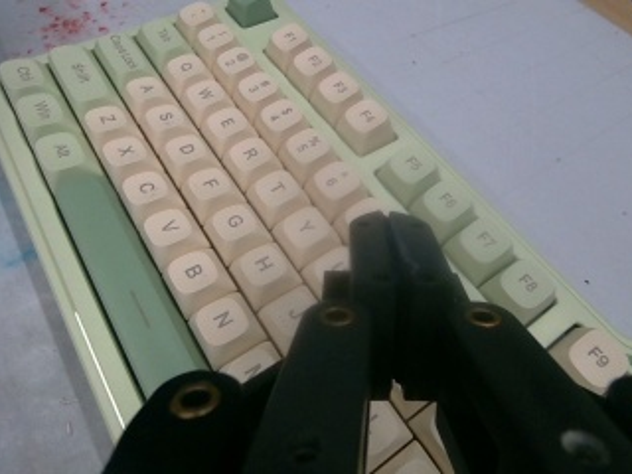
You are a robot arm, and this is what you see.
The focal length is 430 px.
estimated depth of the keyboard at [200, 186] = 0.153 m
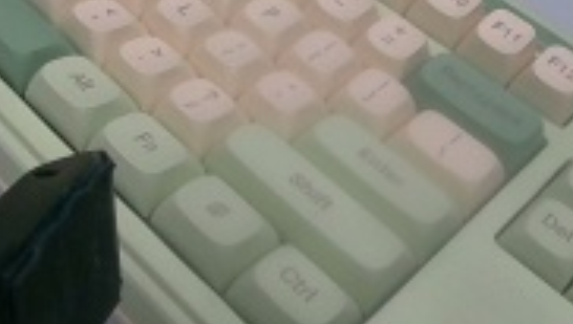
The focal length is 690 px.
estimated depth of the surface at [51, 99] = 0.158 m
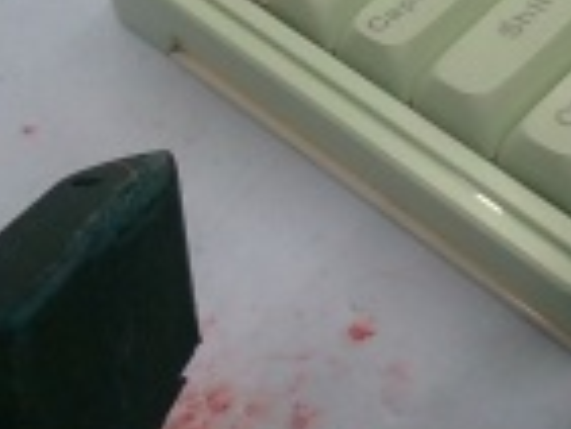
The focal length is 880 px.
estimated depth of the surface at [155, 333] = 0.099 m
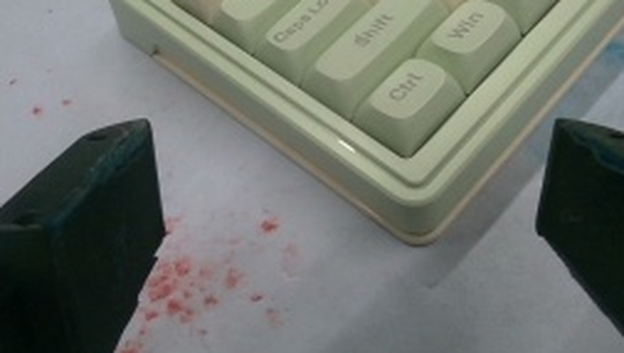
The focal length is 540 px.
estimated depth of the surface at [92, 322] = 0.079 m
